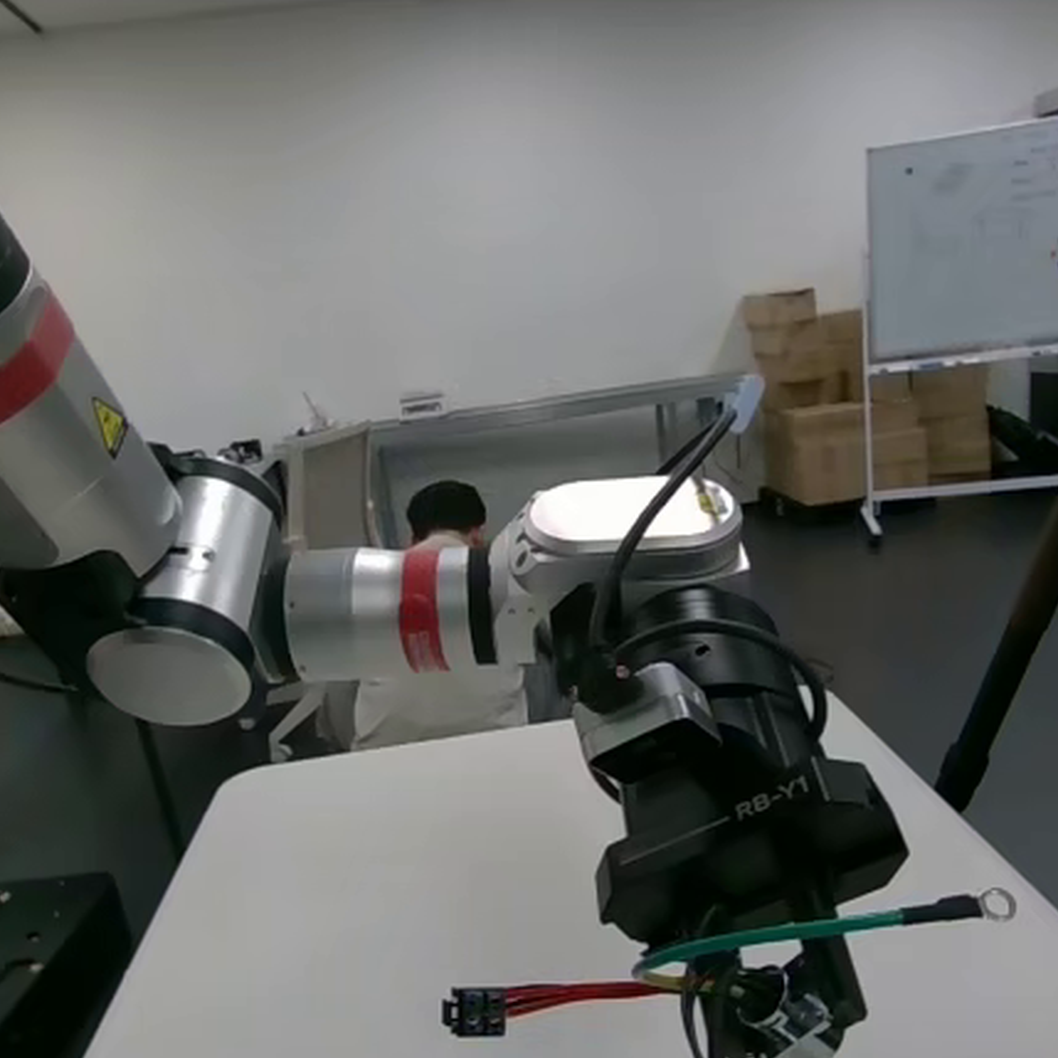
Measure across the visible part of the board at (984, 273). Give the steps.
True span ≈ 93.7 cm
Edges: (984, 131), (984, 358)
Span in pixels = 358 − 131 = 227 px
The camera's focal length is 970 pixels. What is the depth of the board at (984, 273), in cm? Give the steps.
Depth = focal length × true span ÷ span in pixels = 970 × 93.7 ÷ 227 = 400.4 cm
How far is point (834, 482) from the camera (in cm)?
476.1
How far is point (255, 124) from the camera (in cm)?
430.9
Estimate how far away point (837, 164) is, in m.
4.647
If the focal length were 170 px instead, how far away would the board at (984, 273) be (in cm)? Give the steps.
Depth = focal length × true span ÷ span in pixels = 170 × 93.7 ÷ 227 = 70.2 cm
